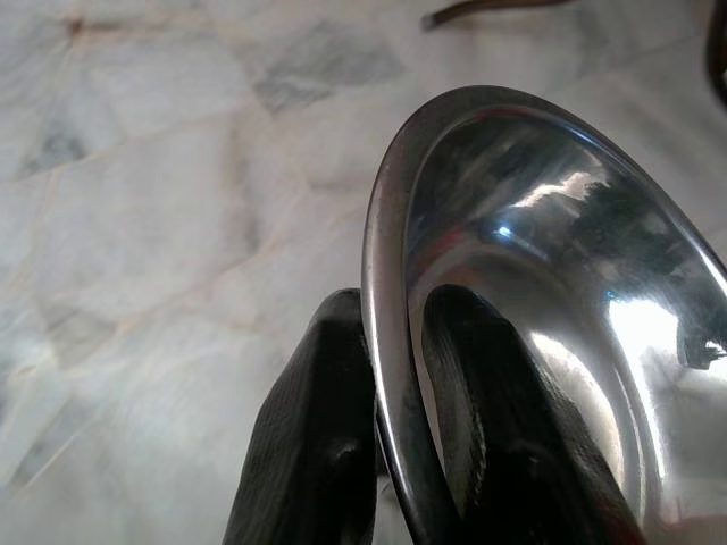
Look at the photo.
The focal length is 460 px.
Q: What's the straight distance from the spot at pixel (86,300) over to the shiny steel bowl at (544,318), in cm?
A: I'd say 76.9 centimetres.
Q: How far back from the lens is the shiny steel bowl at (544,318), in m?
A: 0.175 metres from the camera.
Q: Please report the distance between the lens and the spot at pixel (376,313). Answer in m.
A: I'd estimate 0.073 metres.
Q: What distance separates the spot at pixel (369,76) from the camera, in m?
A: About 0.830 metres.
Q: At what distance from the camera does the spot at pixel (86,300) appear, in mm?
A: Its depth is about 741 millimetres.
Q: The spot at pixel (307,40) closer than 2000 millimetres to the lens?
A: yes
